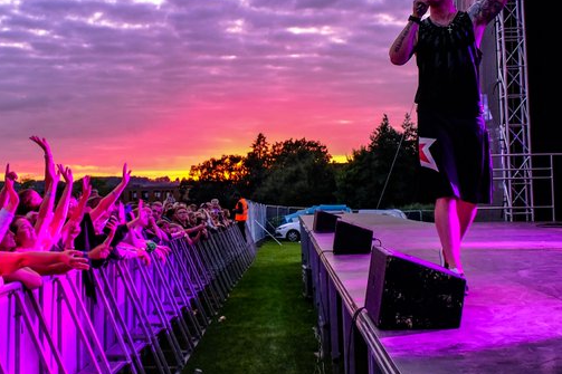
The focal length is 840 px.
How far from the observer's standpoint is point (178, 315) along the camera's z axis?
9.25m

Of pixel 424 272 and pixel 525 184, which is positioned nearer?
pixel 424 272

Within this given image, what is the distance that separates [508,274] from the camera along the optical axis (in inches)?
228

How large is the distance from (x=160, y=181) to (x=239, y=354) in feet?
192

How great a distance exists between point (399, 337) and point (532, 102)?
1289 cm

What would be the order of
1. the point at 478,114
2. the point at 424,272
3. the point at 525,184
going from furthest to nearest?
the point at 525,184
the point at 478,114
the point at 424,272

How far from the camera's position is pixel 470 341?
3387 millimetres

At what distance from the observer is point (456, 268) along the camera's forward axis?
15.8 feet

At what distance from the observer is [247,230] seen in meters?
26.6

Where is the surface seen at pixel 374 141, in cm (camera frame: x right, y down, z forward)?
(727, -364, 6632)

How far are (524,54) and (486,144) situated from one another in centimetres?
1102

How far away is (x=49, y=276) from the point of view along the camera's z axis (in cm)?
515

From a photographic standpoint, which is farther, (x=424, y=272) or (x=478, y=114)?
(x=478, y=114)

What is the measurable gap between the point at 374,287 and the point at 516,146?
12.5 metres

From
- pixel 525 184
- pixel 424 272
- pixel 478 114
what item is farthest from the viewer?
pixel 525 184

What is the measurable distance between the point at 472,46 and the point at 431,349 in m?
2.05

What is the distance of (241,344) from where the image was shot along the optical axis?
9743 millimetres

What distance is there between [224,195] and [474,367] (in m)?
62.9

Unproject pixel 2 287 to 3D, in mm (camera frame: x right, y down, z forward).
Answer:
(-1445, 520, 4356)

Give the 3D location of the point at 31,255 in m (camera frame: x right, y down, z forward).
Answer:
(-1.27, 0.35, 4.28)

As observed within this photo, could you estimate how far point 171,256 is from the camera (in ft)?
32.9

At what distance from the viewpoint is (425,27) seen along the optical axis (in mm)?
4641
